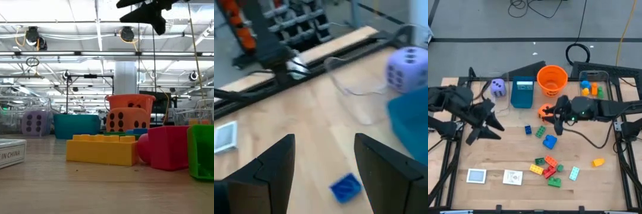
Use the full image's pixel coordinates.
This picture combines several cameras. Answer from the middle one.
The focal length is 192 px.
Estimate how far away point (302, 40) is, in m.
2.164
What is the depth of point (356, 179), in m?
0.334
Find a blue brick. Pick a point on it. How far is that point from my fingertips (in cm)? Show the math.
Where the fingertips would meet: at (324, 140), depth ≈ 10.9 cm
Blue brick: at (345, 186), depth ≈ 33.1 cm
Ahead = object depth - fingertip depth = 33.1 - 10.9 = 22.2 cm
Right of the fingertips ≈ 5.8 cm
Down from the fingertips ≈ 11.8 cm
Total distance = √(ahead² + right² + down²) = √(22.2² + 5.8² + 11.8²) = 25.8 cm
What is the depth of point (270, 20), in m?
2.015
